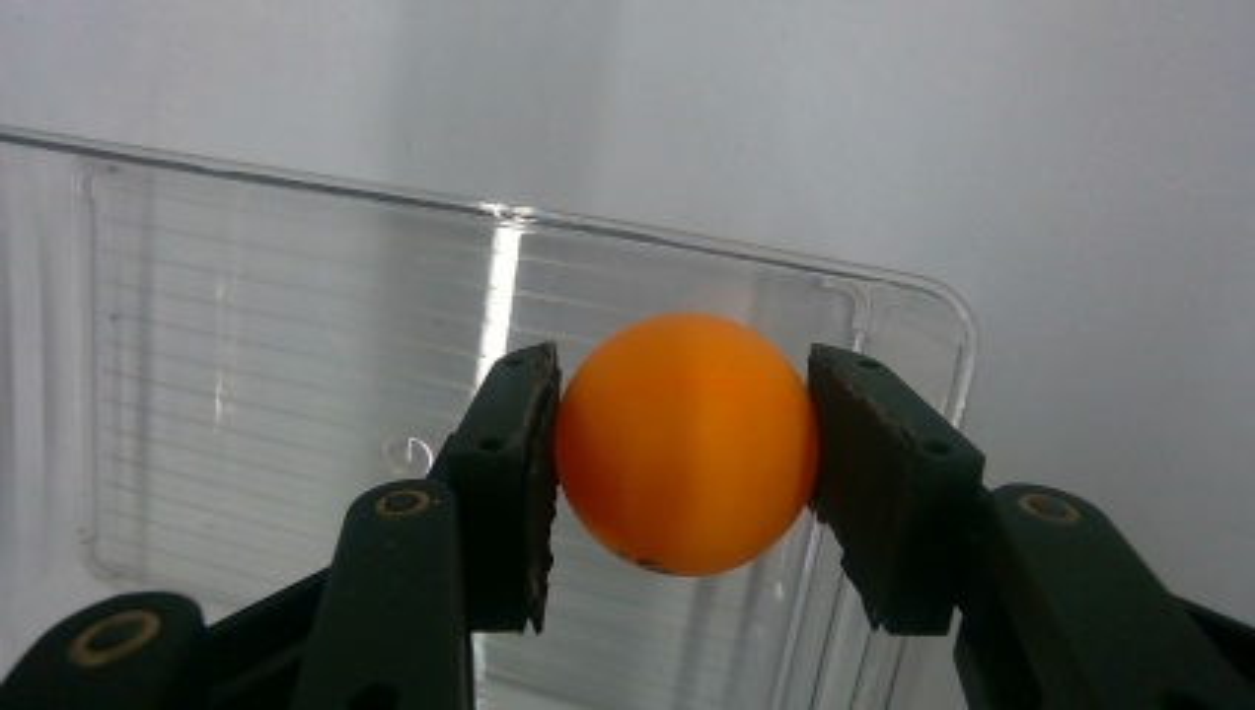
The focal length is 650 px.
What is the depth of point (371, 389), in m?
0.207
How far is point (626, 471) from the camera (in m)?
0.078
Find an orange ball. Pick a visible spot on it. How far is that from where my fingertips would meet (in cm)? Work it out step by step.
Where the fingertips would meet: pixel (682, 398), depth ≈ 11.4 cm
Orange ball: pixel (685, 436), depth ≈ 7.7 cm
Ahead = object depth − fingertip depth = 7.7 − 11.4 = -3.7 cm
Right of the fingertips ≈ -0.3 cm
Down from the fingertips ≈ 0.2 cm
Total distance = √(ahead² + right² + down²) = √((-3.7)² + (-0.3)² + 0.2²) = 3.7 cm
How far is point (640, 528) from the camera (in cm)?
7.8
